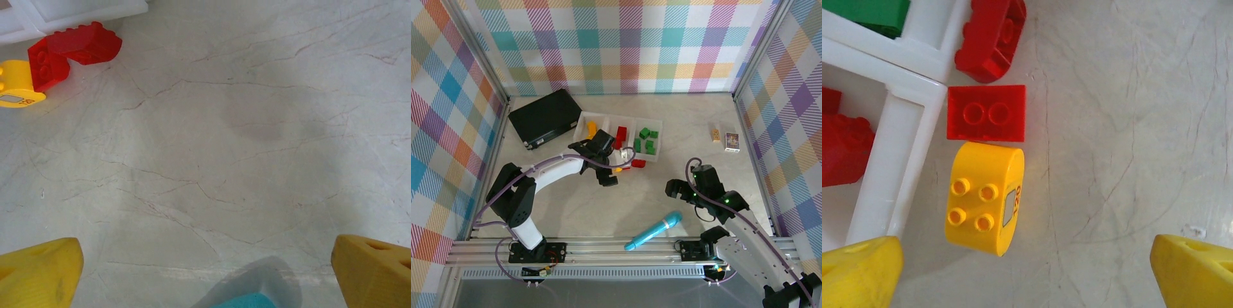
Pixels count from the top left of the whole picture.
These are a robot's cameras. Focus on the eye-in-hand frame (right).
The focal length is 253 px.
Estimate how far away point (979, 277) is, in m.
0.17
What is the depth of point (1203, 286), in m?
0.07
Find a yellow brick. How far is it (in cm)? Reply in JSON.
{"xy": [983, 197], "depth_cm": 12.7}
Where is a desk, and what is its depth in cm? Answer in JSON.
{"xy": [1130, 128], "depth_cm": 14.9}
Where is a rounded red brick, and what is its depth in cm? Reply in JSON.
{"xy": [991, 38], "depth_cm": 13.5}
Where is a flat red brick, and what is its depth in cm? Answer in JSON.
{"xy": [987, 113], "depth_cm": 14.8}
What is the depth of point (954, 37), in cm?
14.1
